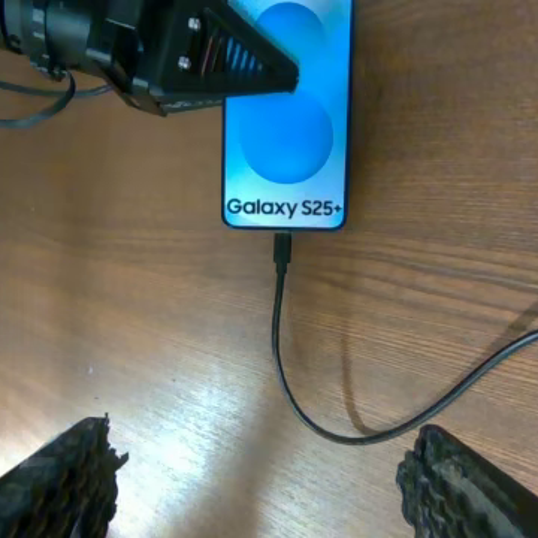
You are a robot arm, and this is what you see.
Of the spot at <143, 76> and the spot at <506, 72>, the spot at <143, 76> is higher.
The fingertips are 0.194m off the table.
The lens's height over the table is 0.266m.
